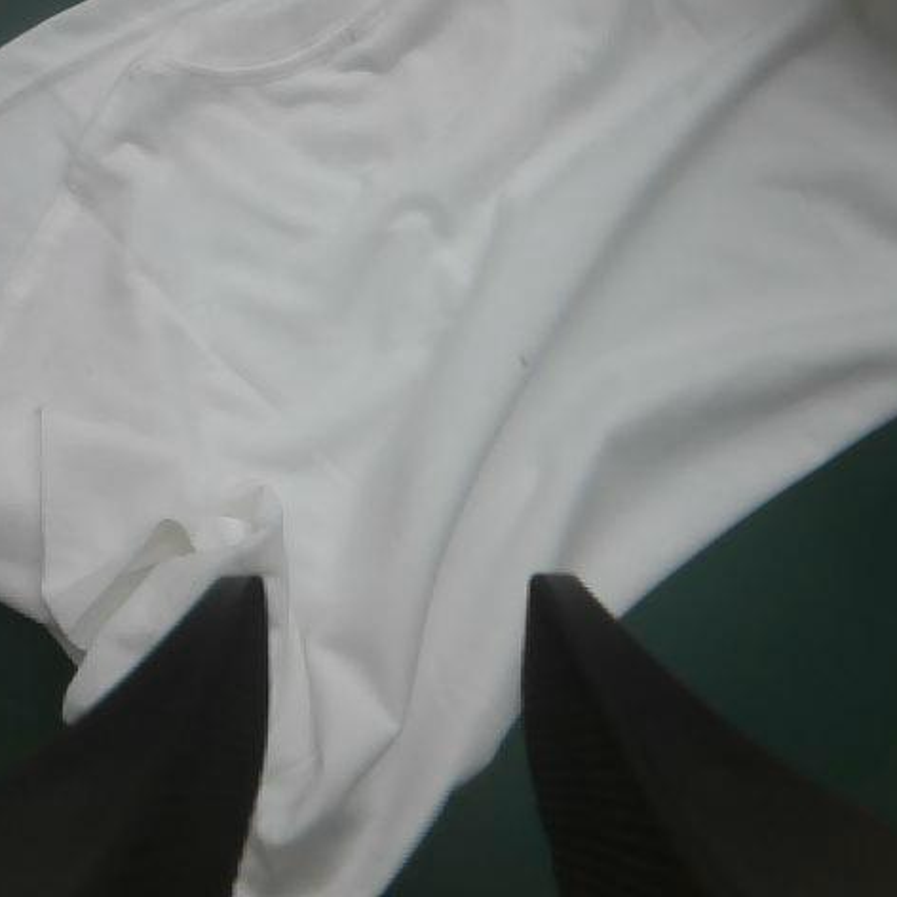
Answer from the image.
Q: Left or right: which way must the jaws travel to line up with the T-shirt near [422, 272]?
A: right
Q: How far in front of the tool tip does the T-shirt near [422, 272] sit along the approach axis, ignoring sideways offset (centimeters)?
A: 27.2
